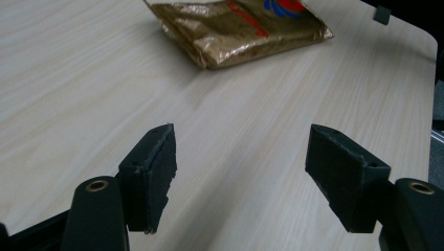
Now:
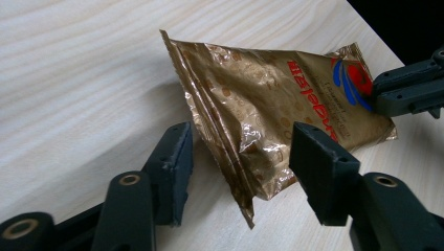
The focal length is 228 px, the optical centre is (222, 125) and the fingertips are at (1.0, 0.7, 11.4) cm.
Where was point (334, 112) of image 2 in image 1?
[265, 22]
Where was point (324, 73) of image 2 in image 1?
[256, 5]
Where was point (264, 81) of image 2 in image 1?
[209, 14]
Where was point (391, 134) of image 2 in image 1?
[325, 33]
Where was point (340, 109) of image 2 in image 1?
[270, 20]
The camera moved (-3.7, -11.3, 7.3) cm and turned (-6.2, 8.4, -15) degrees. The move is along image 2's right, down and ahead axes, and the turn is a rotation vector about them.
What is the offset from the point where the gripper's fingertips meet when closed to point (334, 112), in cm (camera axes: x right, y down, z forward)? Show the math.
Same point in image 1: (265, 22)
Lens distortion: small
Without the rotation = (265, 22) rotated by (6.2, -8.4, 15) degrees = (262, 5)
Shift in y = 5 - 112 = -107 px
Pixels from centre = 5 - 125 = -120 px
Depth = (focal length * move down - pixels from centre * move ahead) / shift = (228 * (-11.3) - (-120) * 7.3) / (-107) = (-2576.4 - (-876)) / (-107) = -1700.4 / (-107) = 15.9 cm
Right of the camera = (x - centre x) * depth / focal length = (334 - 222) * 15.9 / 228 = 7.8 cm
Down from the camera = (y - centre y) * depth / focal length = (112 - 125) * 15.9 / 228 = -0.9 cm
Offset = (right, down, depth) - fingertips = (7.8, -0.9, 15.9) - (1.0, 0.7, 11.4) = (6.8, -1.6, 4.5) cm
Would closing now pinch that exact spot? no
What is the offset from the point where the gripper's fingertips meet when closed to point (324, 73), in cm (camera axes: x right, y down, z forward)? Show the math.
Same point in image 1: (256, 5)
Lens distortion: small
Without the rotation = (256, 5) rotated by (6.2, -8.4, 15) degrees = (258, -16)
Shift in y = -16 - 73 = -89 px
Pixels from centre = -16 - 125 = -141 px
Depth = (focal length * move down - pixels from centre * move ahead) / shift = (228 * (-11.3) - (-141) * 7.3) / (-89) = (-2576.4 - (-1029.3)) / (-89) = -1547.1 / (-89) = 17.4 cm
Right of the camera = (x - centre x) * depth / focal length = (324 - 222) * 17.4 / 228 = 7.8 cm
Down from the camera = (y - centre y) * depth / focal length = (73 - 125) * 17.4 / 228 = -4.0 cm
Offset = (right, down, depth) - fingertips = (7.8, -4.0, 17.4) - (1.0, 0.7, 11.4) = (6.8, -4.7, 6.0) cm
Would closing now pinch that exact spot? no
